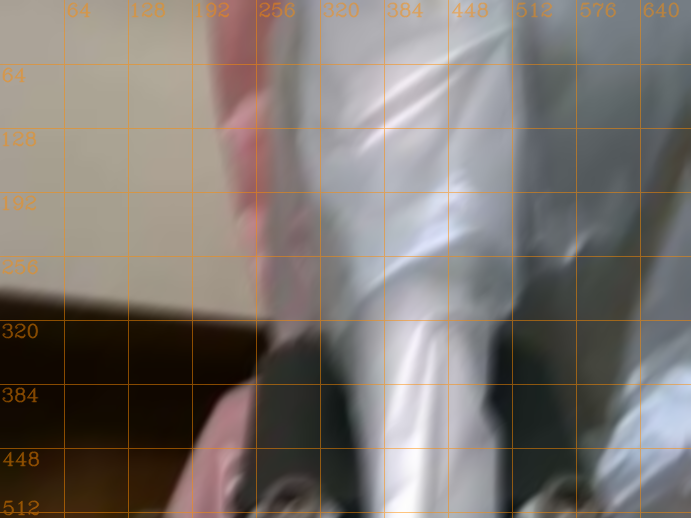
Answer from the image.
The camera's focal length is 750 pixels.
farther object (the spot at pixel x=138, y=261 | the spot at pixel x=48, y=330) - the spot at pixel x=48, y=330
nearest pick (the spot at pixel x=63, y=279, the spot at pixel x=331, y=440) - the spot at pixel x=331, y=440
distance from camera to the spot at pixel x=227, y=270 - 12.5 inches
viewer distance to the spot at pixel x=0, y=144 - 11.0 inches
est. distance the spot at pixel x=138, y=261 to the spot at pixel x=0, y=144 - 2.4 inches
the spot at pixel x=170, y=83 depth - 11.1 inches
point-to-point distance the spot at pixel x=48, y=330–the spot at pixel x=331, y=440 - 23.1 inches
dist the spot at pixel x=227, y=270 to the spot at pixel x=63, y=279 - 2.6 inches
